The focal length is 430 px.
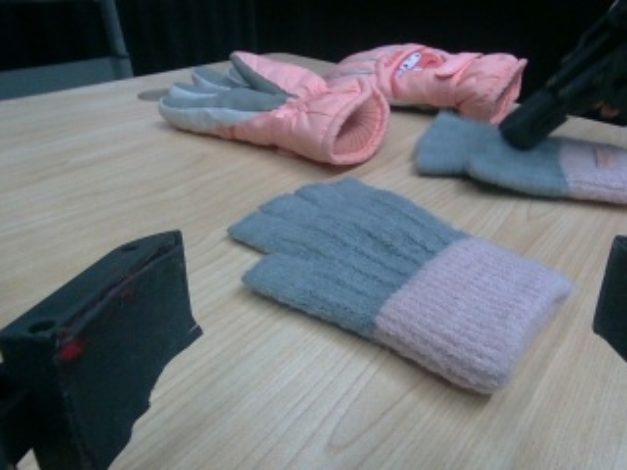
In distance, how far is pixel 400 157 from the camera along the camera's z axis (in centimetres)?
32.7

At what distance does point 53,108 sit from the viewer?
42.2 cm

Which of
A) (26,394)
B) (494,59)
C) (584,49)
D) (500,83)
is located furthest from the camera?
(494,59)

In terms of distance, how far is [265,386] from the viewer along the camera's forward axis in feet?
0.508

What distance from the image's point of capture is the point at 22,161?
0.321 meters

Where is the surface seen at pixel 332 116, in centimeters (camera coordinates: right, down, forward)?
(1.3, -7.9, 28.5)

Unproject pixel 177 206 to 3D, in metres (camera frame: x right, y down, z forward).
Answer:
(-0.081, -0.017, 0.265)

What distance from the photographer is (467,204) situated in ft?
0.867

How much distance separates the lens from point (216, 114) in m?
0.338

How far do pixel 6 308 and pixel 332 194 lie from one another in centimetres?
16.3

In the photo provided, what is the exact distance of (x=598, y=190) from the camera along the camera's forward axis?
0.259 m

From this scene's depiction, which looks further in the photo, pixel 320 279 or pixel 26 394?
pixel 320 279

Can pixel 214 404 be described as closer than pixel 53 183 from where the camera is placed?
Yes

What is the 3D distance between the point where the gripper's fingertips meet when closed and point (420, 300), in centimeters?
6.1

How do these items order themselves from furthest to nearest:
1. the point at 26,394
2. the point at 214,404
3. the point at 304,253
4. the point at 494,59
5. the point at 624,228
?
the point at 494,59, the point at 624,228, the point at 304,253, the point at 214,404, the point at 26,394

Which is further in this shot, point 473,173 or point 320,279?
point 473,173

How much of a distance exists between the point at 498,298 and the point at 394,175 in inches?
6.14

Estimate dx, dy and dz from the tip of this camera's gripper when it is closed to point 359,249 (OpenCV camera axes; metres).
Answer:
(0.002, -0.001, 0.091)

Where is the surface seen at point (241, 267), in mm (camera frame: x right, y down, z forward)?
(-35, 16, 214)

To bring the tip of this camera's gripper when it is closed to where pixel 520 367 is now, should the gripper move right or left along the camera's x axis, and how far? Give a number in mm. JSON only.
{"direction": "right", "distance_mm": 60}

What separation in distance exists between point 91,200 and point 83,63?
1.511 m

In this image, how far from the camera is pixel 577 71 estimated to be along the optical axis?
27.4cm

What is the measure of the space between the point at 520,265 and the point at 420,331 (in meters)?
0.061

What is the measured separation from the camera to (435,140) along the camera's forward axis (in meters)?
0.320

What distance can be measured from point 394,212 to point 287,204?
0.199 ft

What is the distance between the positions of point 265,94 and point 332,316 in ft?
0.736

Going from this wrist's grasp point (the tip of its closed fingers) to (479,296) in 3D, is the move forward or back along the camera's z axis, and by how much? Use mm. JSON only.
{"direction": "forward", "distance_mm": 51}
